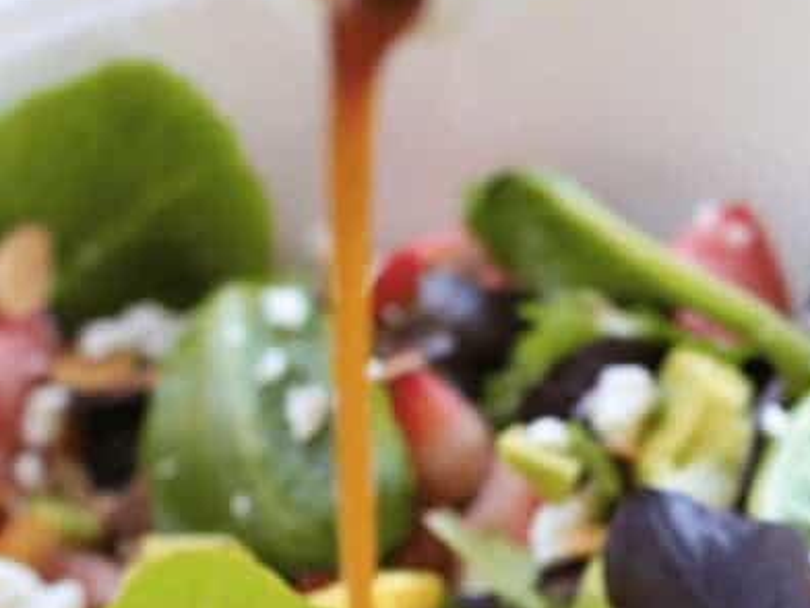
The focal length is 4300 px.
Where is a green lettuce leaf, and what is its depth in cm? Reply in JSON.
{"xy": [622, 265], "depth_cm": 57.0}
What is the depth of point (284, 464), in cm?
54.9
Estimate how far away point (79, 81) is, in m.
0.578
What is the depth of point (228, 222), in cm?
59.0
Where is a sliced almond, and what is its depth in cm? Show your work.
Pixel: (102, 375)
Edge pixels: (50, 371), (151, 377)
Size in the image = √((151 − 50)² + (377 − 371)²) = 101 px
True size ≈ 1.4 cm
Depth = focal length × true size ÷ size in the image = 4300 × 1.4 ÷ 101 = 59.6 cm
